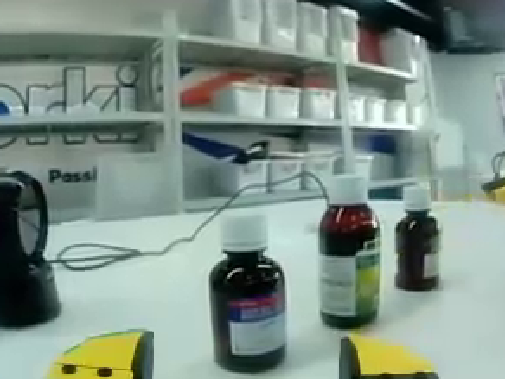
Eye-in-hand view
**Question:** Suppose the picture is mirrored left-to-right. Is the small dark bottle at (248, 281) then to the right or left of the smaller bottle at (417, 232)?
**Answer:** right

**Question:** Facing the same way as the lens, would the smaller bottle at (417, 232) be off to your right or left?
**Answer:** right

**Question:** Suppose a person claims the smaller bottle at (417, 232) is farther from the lens than the small dark bottle at (248, 281). Is that person wrong or right?
**Answer:** right

**Question:** If I tell someone to run a cable straight from the camera to one object, which needs more cable, the smaller bottle at (417, 232) or the small dark bottle at (248, 281)?
**Answer:** the smaller bottle

